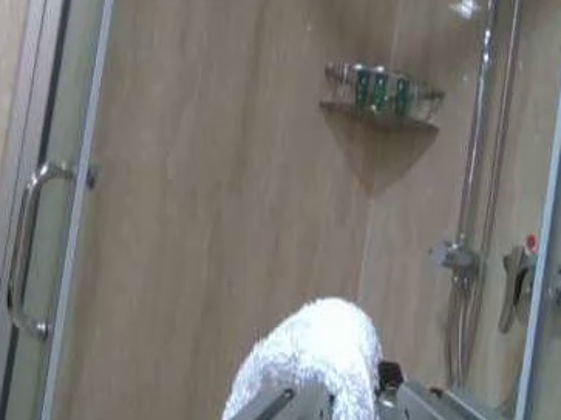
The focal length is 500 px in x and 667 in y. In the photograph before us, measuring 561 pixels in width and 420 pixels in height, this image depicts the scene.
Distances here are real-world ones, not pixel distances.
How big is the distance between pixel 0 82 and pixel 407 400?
981 mm

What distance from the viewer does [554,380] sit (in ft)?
1.418

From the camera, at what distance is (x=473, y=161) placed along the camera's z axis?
105.1 cm

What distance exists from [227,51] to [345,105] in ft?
1.036

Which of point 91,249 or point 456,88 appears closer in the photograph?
point 91,249

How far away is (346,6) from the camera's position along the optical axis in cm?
129.9

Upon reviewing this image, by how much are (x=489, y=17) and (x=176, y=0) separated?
0.687 meters

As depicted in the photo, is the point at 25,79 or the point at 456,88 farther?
the point at 456,88

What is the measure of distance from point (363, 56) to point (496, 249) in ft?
1.806

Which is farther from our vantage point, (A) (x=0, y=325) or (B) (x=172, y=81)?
(B) (x=172, y=81)

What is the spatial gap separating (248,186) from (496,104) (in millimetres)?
577

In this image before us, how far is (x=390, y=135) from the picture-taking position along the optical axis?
4.350 feet

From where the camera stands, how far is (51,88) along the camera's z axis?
643 millimetres

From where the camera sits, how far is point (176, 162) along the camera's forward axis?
43.80 inches

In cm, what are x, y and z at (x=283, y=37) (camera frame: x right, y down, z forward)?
(1.2, -31.3, 121.8)

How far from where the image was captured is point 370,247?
132.4 cm

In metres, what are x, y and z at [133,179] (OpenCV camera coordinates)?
(-0.300, -0.047, 1.072)

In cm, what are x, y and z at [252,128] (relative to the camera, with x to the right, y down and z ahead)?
(-6.1, -14.4, 119.5)

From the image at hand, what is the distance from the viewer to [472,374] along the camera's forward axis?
0.988 metres

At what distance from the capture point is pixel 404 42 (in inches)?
52.59

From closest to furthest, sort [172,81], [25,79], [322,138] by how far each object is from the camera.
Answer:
[25,79]
[172,81]
[322,138]

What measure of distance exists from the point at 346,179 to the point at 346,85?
0.612 ft

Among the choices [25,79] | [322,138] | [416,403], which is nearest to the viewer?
[416,403]
